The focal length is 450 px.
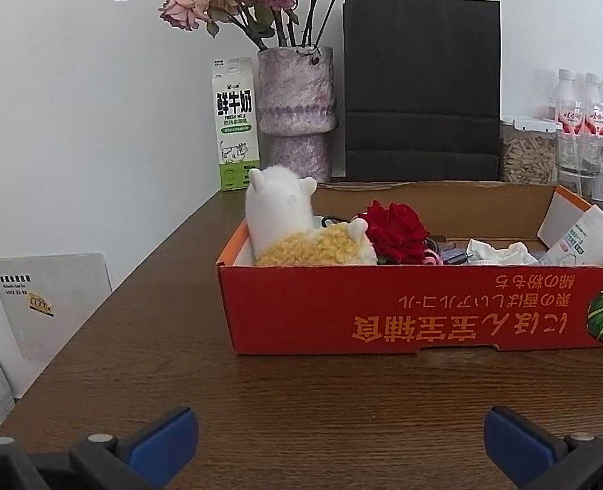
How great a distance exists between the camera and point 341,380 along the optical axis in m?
0.284

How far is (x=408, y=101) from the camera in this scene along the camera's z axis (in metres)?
0.692

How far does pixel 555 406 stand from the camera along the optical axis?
0.236m

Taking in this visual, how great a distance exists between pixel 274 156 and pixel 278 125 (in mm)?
60

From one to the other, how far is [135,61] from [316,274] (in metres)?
0.770

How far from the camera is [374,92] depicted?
695mm

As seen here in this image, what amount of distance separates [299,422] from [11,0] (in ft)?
3.745

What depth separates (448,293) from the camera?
0.277m

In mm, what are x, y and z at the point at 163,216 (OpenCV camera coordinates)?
(-299, -66, 947)

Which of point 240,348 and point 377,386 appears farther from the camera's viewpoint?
point 240,348

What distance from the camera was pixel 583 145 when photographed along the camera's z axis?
0.626m

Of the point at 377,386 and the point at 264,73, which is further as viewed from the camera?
the point at 264,73

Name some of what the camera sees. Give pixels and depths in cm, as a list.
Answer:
- wooden table [346,397]: 27.0 cm
- plush alpaca [286,234]: 33.6 cm
- white packet [588,243]: 30.0 cm
- red cardboard box [437,306]: 28.2 cm

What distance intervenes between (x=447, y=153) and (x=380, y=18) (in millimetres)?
249

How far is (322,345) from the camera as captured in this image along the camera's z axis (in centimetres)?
30.6

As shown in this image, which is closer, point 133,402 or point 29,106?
point 133,402

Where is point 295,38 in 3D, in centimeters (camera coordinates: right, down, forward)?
(-1.5, -34.9, 70.7)

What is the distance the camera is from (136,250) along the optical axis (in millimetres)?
986
